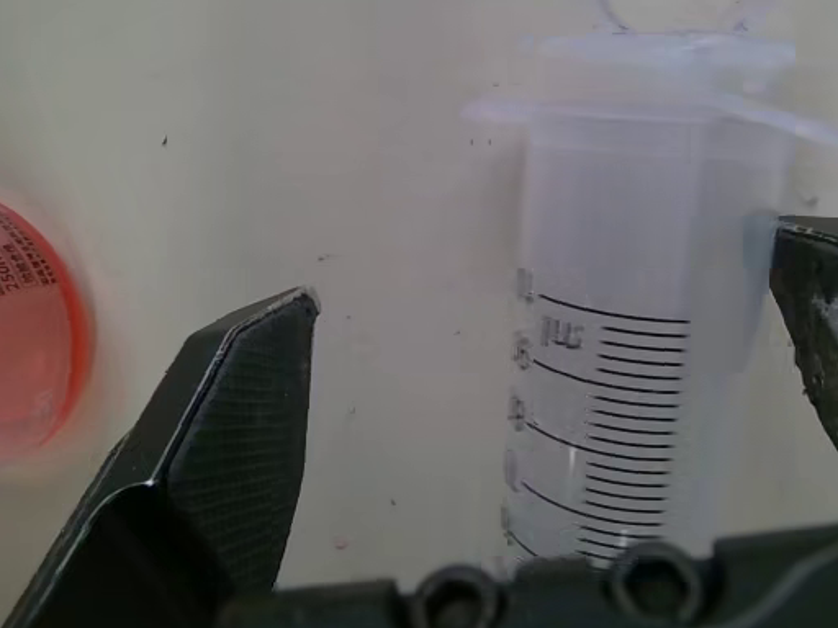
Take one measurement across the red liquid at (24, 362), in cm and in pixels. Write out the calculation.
Real size ≈ 5.3 cm
Edge pixels: (24, 219), (24, 452)
Size in pixels = 452 - 219 = 233 px
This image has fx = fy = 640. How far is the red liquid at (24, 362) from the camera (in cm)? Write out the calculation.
Distance from the camera = focal length · real size / size in pixels = 640 · 5.3 / 233 = 14.6 cm
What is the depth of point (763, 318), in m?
0.094
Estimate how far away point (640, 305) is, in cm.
8.6
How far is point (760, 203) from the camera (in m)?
0.086
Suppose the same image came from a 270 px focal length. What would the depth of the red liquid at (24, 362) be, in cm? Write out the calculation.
Distance from the camera = focal length · real size / size in pixels = 270 · 5.3 / 233 = 6.1 cm
